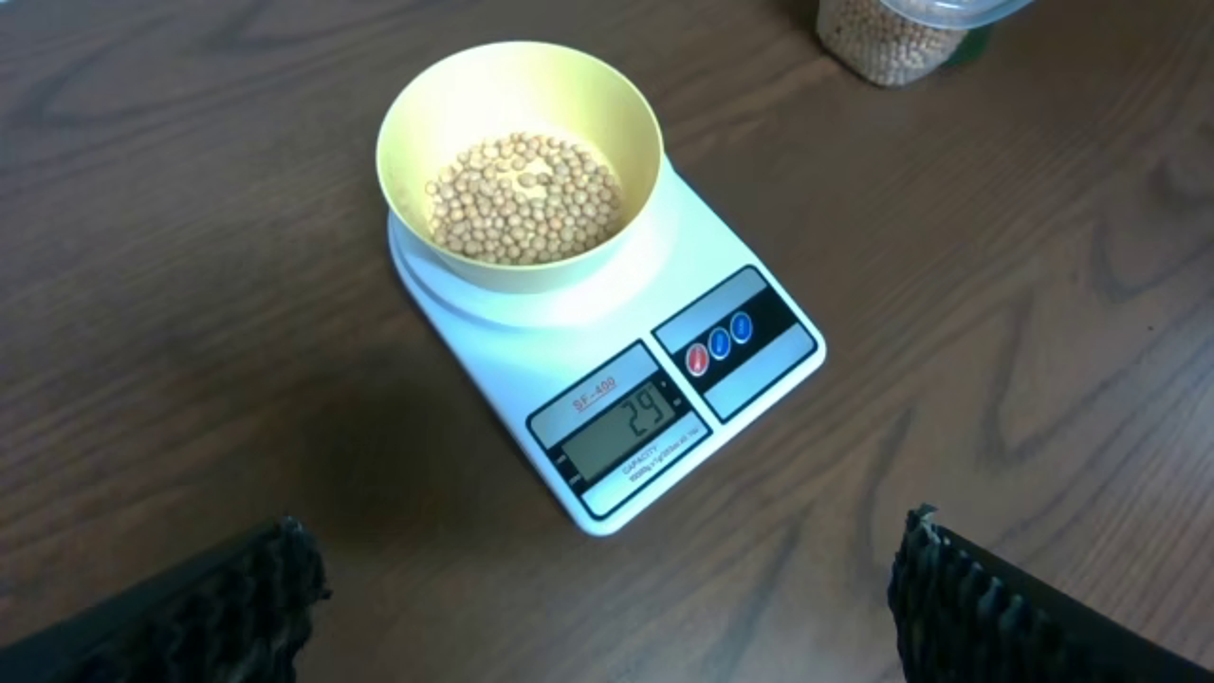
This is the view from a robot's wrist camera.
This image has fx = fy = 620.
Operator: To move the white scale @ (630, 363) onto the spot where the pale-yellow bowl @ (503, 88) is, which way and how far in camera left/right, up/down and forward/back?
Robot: 6 cm left, 13 cm up, 0 cm forward.
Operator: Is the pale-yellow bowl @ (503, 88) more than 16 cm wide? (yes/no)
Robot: No.
